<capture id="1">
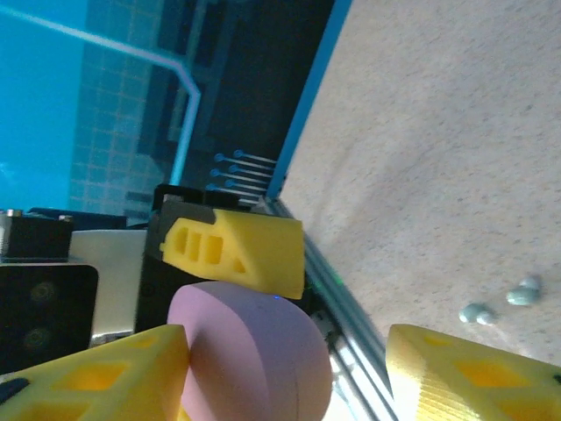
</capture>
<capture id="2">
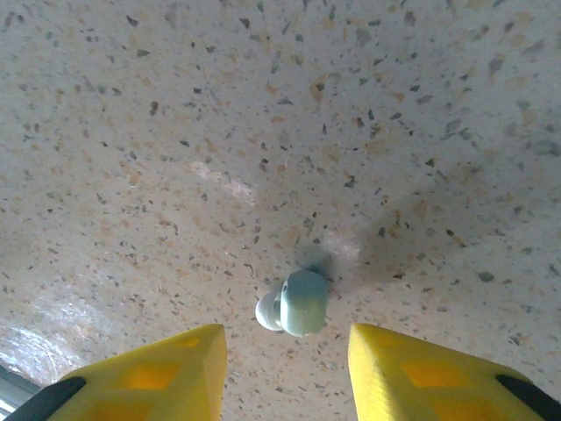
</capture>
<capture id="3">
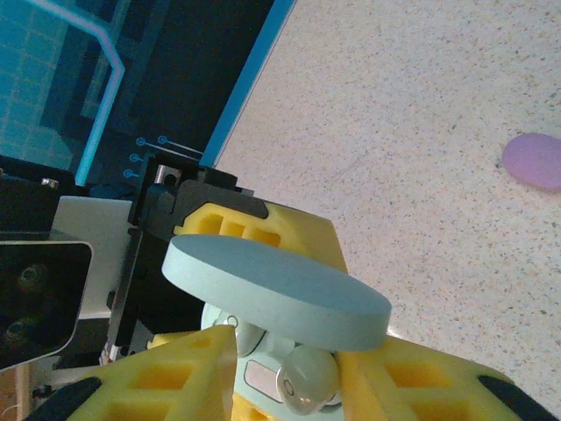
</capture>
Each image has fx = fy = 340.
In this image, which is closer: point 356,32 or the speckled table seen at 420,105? speckled table seen at 420,105
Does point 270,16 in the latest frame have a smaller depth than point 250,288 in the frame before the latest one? no
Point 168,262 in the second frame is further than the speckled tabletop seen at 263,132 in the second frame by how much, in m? 0.03
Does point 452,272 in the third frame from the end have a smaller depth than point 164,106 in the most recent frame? yes
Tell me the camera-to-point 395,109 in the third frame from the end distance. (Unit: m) 0.47
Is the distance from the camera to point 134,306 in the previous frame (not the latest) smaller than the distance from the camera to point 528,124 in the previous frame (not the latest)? no
